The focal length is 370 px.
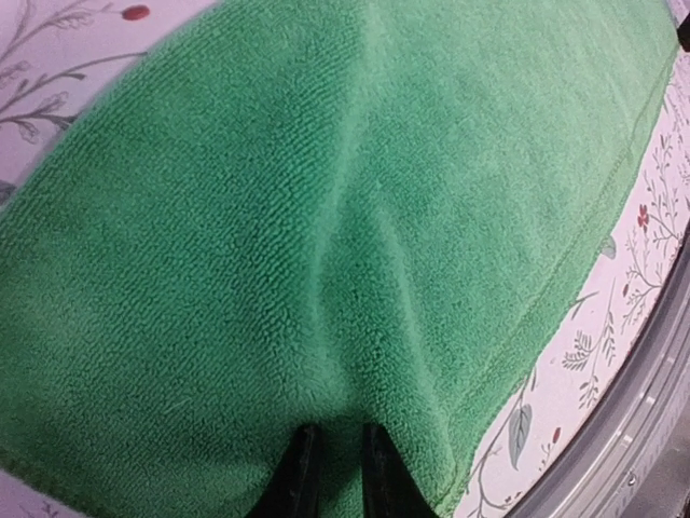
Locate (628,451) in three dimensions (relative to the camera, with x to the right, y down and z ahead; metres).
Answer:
(0.203, 0.140, 0.180)

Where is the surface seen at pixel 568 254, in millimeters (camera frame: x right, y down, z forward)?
(91, 0, 128)

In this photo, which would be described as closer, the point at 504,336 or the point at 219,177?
the point at 219,177

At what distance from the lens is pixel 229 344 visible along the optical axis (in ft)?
0.274

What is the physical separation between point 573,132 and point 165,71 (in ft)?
0.498

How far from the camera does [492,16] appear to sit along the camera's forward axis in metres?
0.115

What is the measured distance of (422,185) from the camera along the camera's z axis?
0.331 feet

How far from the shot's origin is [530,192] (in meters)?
0.118

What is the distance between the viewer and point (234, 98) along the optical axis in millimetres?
85

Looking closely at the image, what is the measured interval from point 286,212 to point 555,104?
11.9 centimetres

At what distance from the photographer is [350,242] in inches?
3.68

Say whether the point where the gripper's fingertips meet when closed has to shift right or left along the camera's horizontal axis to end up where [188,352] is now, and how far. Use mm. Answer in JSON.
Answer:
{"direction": "left", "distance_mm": 37}

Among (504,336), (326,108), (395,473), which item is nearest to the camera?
(395,473)

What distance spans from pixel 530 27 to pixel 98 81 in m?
0.161

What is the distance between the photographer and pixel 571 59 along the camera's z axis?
132 millimetres

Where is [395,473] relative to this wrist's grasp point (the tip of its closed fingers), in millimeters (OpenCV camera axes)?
(11, -5, -25)

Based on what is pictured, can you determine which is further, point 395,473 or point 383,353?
point 383,353

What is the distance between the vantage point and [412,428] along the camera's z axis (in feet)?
0.326

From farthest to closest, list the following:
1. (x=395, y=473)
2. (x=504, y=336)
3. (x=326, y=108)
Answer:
1. (x=504, y=336)
2. (x=326, y=108)
3. (x=395, y=473)

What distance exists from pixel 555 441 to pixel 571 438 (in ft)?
0.056

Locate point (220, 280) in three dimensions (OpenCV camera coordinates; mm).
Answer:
(-29, 6, 83)

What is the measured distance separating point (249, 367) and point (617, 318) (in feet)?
0.606

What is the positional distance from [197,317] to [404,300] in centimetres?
5.4

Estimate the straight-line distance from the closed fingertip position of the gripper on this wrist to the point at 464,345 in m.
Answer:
0.047

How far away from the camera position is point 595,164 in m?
0.137

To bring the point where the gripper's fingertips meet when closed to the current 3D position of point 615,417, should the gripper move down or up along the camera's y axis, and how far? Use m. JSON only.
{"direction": "down", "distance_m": 0.050}
